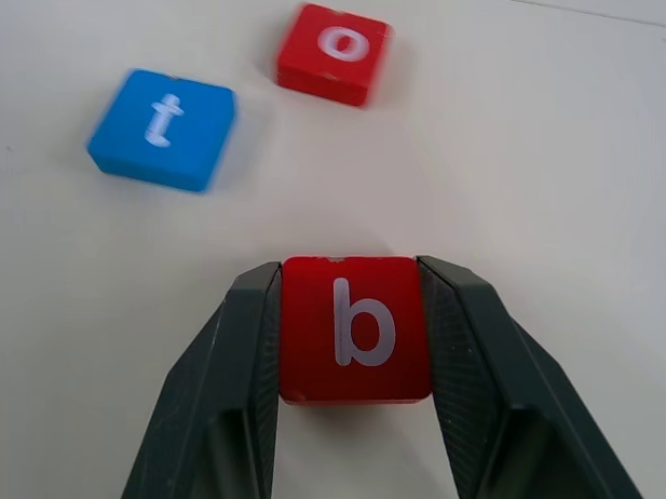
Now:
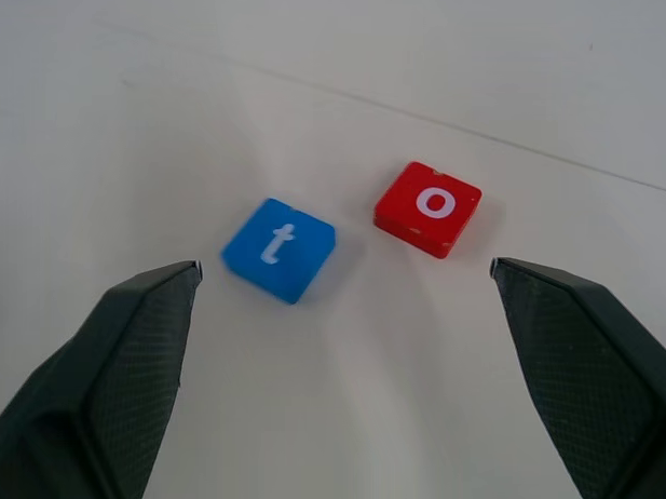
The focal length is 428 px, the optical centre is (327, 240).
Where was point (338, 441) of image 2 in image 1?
hidden
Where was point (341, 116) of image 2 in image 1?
out of view
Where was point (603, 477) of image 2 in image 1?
on the gripper
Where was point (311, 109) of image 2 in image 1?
out of view
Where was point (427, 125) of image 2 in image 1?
out of view
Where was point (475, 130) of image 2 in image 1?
out of view
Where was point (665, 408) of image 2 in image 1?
on the gripper
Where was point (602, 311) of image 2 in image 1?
on the gripper
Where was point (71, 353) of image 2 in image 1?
on the gripper
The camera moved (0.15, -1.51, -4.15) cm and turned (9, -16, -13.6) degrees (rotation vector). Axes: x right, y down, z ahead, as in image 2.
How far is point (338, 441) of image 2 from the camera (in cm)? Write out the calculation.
Same point in image 1: hidden, so can't triangulate
Depth ≈ 13.6 cm
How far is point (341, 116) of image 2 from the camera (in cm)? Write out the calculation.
Same point in image 1: out of view, so can't triangulate
Depth ≈ 22.7 cm
